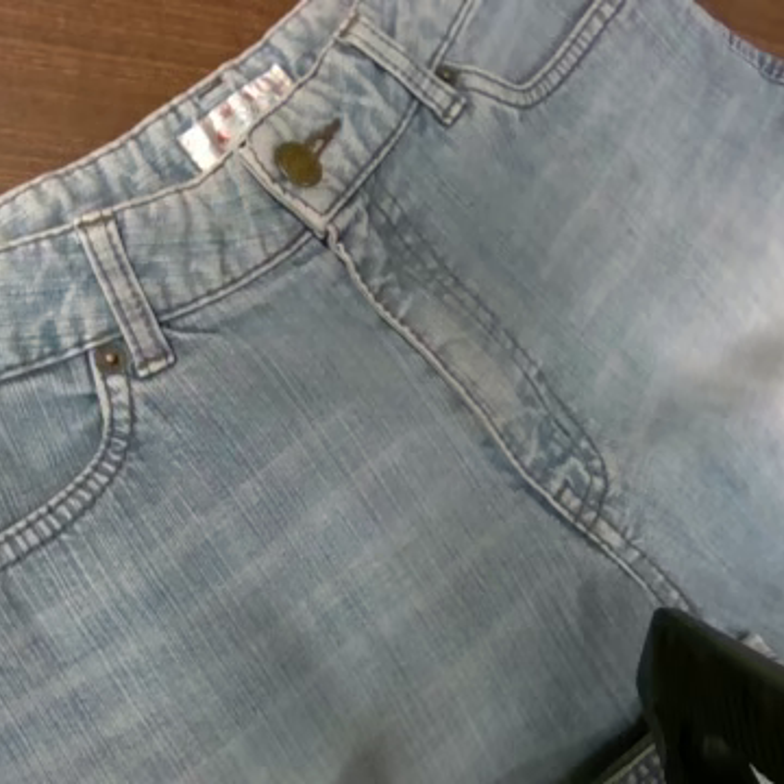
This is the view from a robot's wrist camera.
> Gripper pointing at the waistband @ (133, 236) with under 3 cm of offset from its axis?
no
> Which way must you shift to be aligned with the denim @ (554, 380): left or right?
right
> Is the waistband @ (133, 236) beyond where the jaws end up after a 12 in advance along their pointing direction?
no
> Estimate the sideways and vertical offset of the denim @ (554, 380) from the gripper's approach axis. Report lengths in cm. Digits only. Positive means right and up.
[9.5, -4.1]
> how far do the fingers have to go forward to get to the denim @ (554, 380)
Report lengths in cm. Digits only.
17.3
